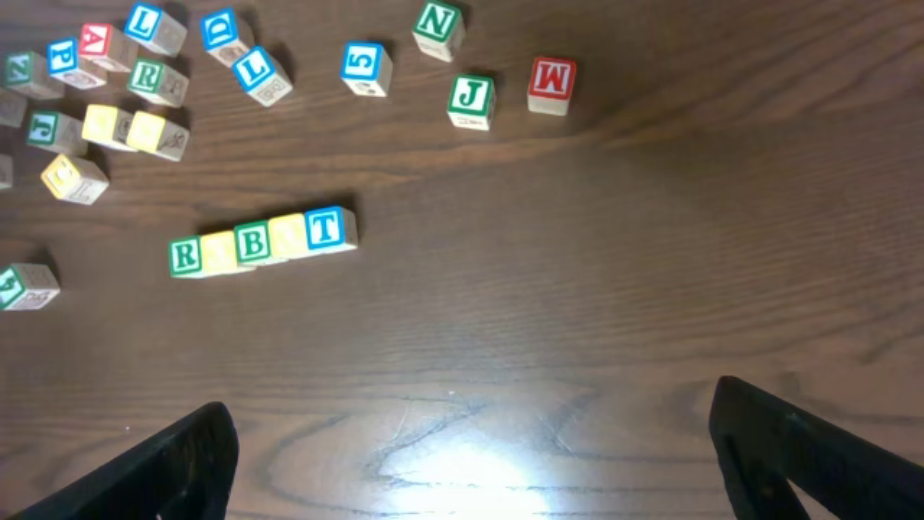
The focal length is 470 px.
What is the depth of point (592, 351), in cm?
35.0
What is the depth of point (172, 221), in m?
0.414
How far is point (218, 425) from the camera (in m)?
0.089
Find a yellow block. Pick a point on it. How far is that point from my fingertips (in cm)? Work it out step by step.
Where the fingertips would meet: pixel (456, 430), depth ≈ 9.5 cm
Yellow block: pixel (146, 130), depth ≈ 39.0 cm
Forward = object depth - fingertip depth = 39.0 - 9.5 = 29.5 cm
Right of the fingertips ≈ -26.1 cm
Down from the fingertips ≈ -14.2 cm
Distance = √(forward² + right² + down²) = √(29.5² + (-26.1)² + (-14.2)²) = 41.9 cm
